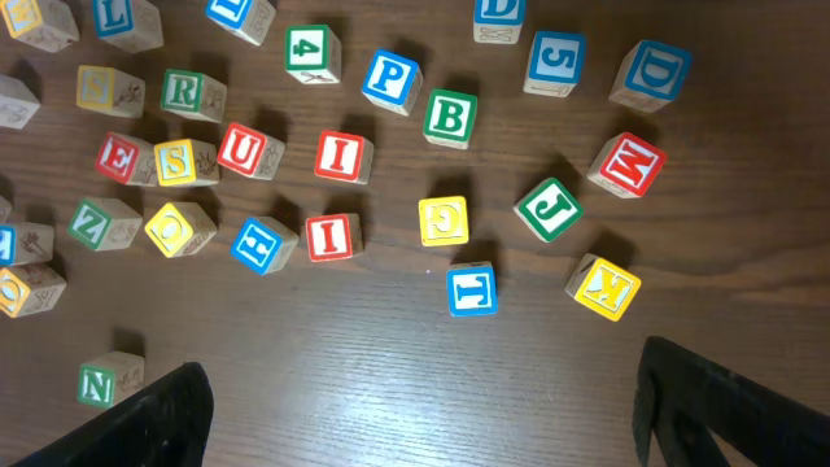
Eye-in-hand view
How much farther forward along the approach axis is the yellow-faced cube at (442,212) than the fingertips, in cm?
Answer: 17.9 cm ahead.
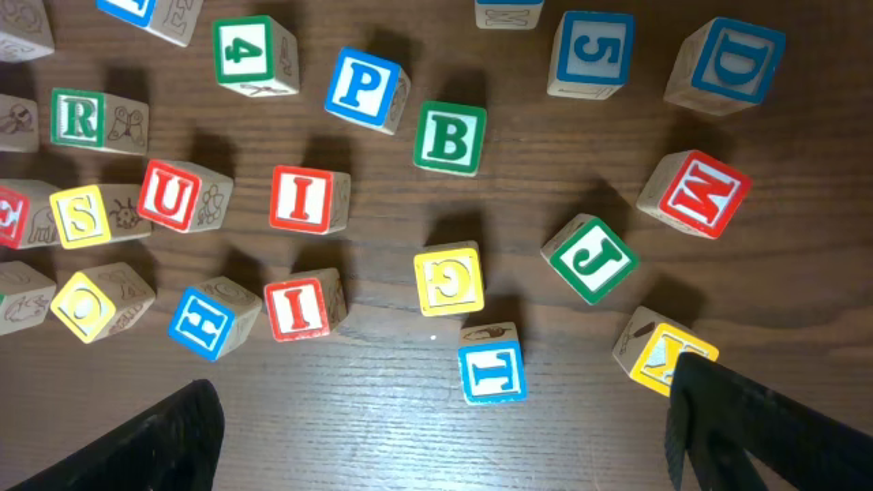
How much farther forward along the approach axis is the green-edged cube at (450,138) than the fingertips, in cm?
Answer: 13.2 cm ahead.
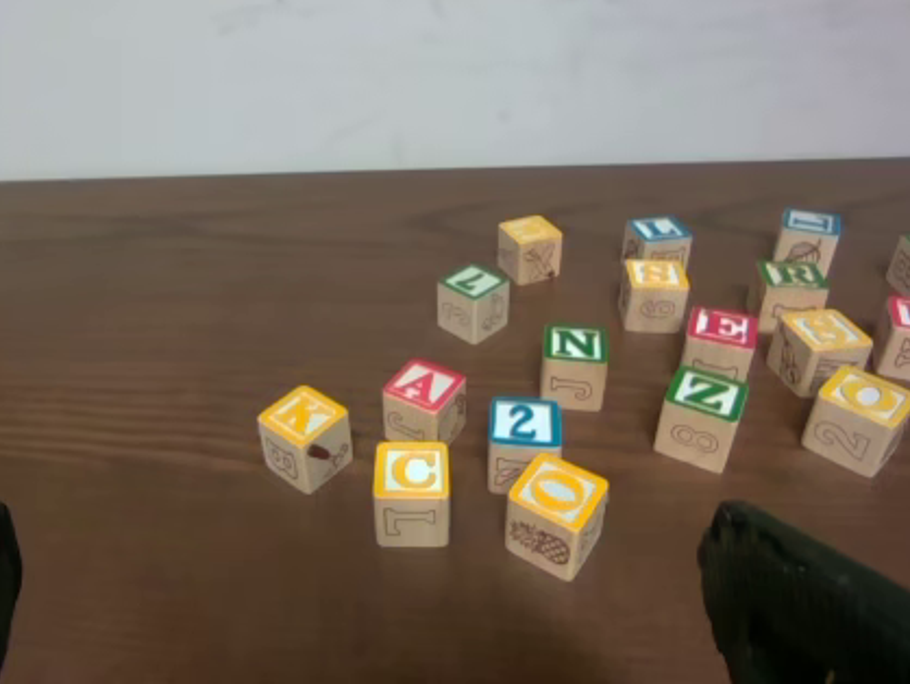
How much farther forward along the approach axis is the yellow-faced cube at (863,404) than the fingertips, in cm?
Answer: 17.4 cm ahead.
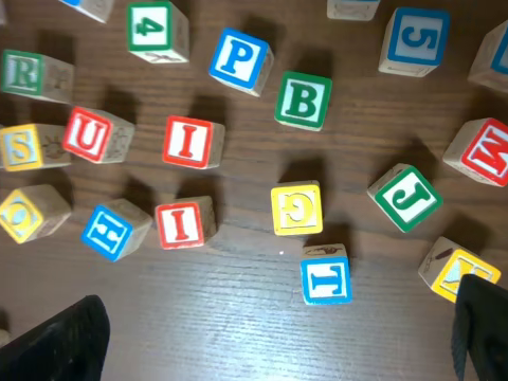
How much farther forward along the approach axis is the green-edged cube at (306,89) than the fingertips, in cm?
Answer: 13.9 cm ahead.
